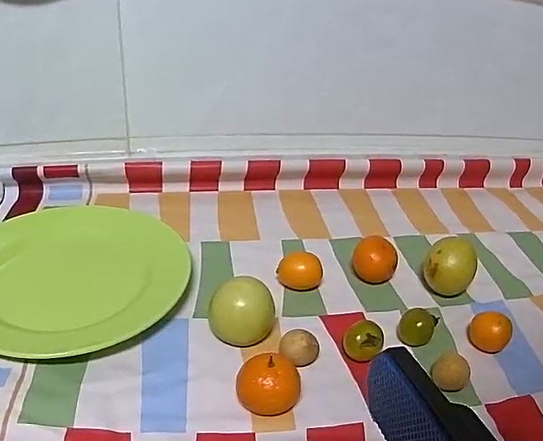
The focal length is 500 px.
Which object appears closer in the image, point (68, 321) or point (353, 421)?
point (353, 421)

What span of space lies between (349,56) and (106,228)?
1.088 ft

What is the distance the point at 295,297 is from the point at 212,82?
26.5cm

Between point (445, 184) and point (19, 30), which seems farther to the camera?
point (445, 184)

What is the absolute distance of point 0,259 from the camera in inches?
16.11

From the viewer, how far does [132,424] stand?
28.5cm

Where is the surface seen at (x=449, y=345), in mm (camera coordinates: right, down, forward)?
(144, 96, 370)

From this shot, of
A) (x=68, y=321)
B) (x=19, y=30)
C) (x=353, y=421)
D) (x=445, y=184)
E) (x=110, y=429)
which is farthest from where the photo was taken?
(x=445, y=184)

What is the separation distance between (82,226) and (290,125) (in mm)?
266

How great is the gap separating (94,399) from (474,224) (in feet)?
1.442

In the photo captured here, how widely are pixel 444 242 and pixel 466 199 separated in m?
0.209

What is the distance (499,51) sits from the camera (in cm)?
57.3

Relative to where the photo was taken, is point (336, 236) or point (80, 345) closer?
point (80, 345)

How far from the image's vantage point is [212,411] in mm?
302

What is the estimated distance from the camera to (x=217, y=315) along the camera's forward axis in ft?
1.143

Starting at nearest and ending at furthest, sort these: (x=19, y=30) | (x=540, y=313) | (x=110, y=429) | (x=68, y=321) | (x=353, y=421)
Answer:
(x=110, y=429) → (x=353, y=421) → (x=68, y=321) → (x=540, y=313) → (x=19, y=30)

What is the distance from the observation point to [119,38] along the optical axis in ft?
1.636

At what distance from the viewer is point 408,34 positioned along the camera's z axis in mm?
548

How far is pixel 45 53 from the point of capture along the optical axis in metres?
0.491

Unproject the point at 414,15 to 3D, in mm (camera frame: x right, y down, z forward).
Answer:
(178, -234, 537)

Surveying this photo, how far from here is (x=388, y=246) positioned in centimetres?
43.3

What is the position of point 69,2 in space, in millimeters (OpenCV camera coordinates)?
(-209, -237, 469)

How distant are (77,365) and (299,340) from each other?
0.156 metres
